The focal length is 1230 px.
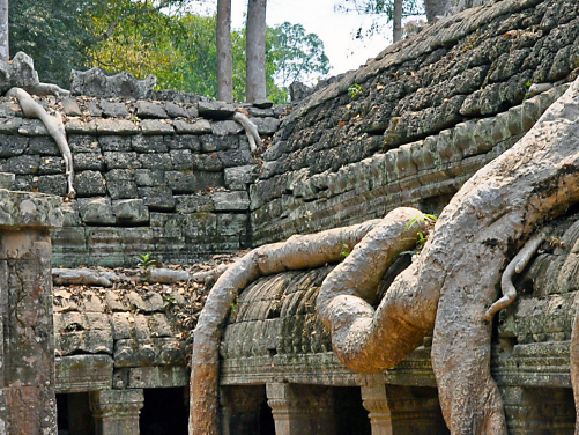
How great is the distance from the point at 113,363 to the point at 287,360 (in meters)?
2.19

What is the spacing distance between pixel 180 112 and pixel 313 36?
3061 centimetres

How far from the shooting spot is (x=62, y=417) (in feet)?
39.6

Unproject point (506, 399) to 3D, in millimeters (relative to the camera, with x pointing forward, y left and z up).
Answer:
(6148, -1089, -912)

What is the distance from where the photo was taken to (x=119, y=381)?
1054 centimetres

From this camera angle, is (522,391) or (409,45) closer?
(522,391)

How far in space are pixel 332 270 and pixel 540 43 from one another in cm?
205

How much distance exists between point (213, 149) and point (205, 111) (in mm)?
634

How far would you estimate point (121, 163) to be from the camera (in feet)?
41.7

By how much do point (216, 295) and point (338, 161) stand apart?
1688 millimetres

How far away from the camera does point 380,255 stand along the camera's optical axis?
7548 mm

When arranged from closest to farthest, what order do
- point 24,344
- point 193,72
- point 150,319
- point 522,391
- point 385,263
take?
point 24,344, point 522,391, point 385,263, point 150,319, point 193,72

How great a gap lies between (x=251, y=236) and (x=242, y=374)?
3233 mm

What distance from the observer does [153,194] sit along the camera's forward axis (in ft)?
41.7

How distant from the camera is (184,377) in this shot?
35.3 ft

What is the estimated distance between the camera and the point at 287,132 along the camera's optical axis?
43.5 feet

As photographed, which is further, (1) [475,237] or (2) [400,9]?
(2) [400,9]

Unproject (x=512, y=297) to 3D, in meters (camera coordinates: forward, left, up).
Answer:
(6.12, -1.11, -0.40)

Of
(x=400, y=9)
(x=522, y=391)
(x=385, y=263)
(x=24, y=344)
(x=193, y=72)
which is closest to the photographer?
(x=24, y=344)

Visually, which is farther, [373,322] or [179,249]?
[179,249]

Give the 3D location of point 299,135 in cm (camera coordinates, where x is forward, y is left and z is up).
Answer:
(1268, -11, 84)

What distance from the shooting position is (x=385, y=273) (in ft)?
25.3

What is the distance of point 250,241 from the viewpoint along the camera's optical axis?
12.7 m
